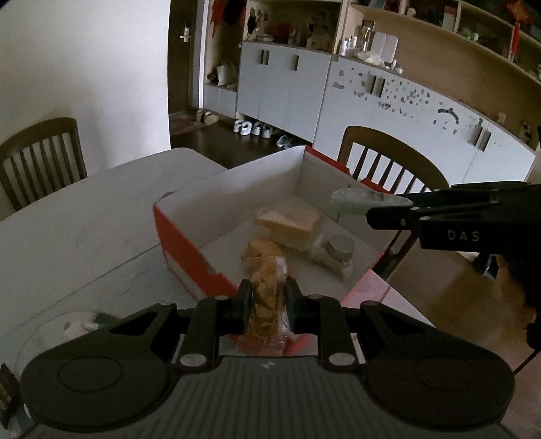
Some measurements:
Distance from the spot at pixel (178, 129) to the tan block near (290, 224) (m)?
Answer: 2.555 metres.
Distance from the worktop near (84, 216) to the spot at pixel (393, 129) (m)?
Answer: 1.803 metres.
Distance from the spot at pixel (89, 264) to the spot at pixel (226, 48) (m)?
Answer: 2.942 metres.
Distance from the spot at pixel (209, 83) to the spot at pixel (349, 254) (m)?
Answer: 2.926 metres.
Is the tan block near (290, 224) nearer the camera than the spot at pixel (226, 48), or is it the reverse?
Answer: The tan block near (290, 224).
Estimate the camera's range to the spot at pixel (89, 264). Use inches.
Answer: 12.1 inches.
